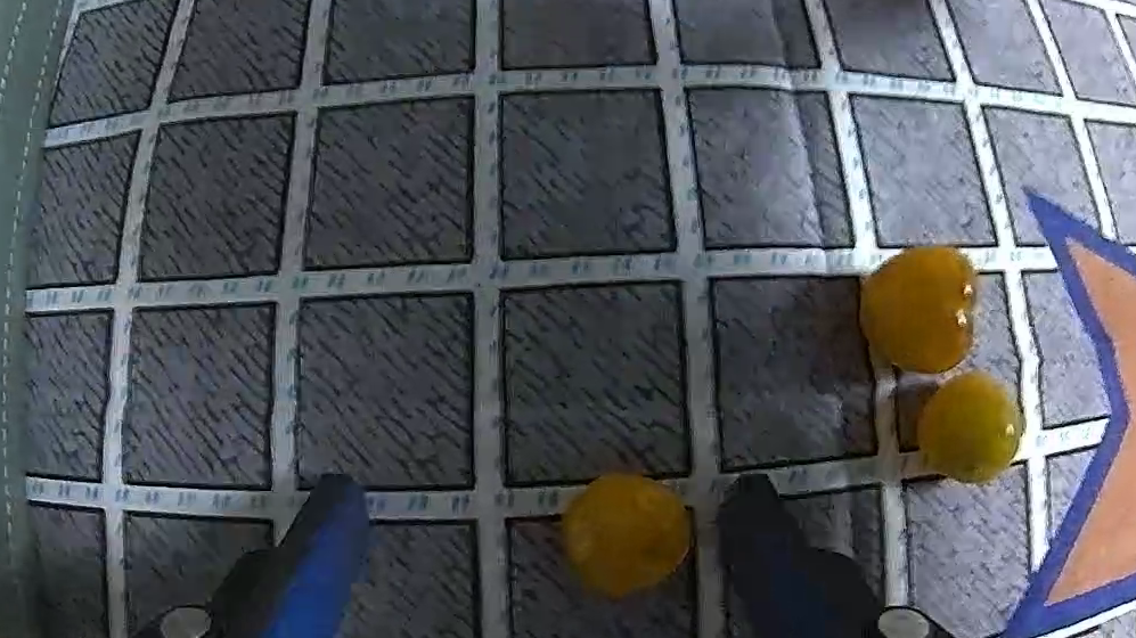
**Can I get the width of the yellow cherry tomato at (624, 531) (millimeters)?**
21

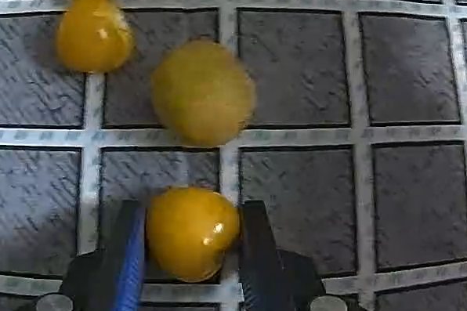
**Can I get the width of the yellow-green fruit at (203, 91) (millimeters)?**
25

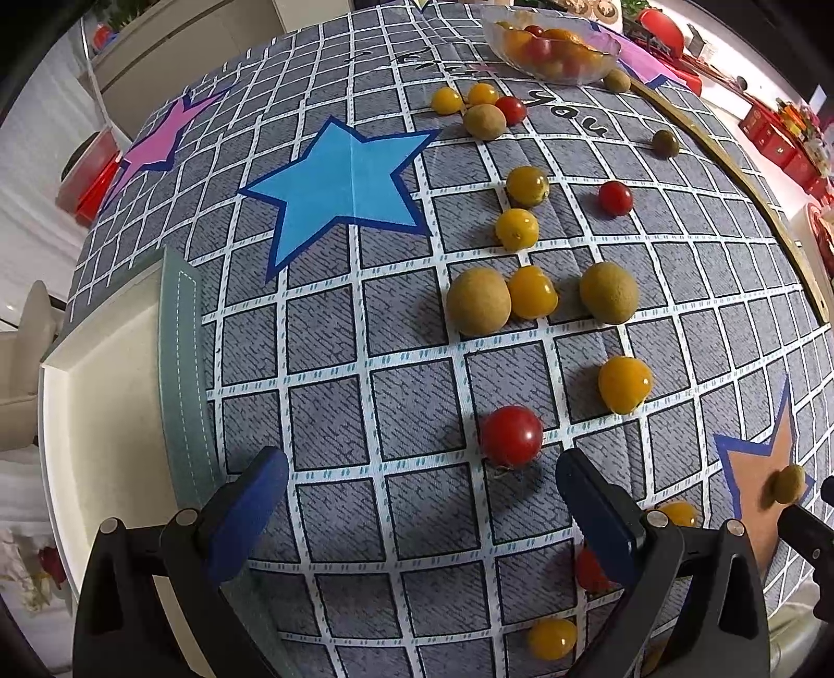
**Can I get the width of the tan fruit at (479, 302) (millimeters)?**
24

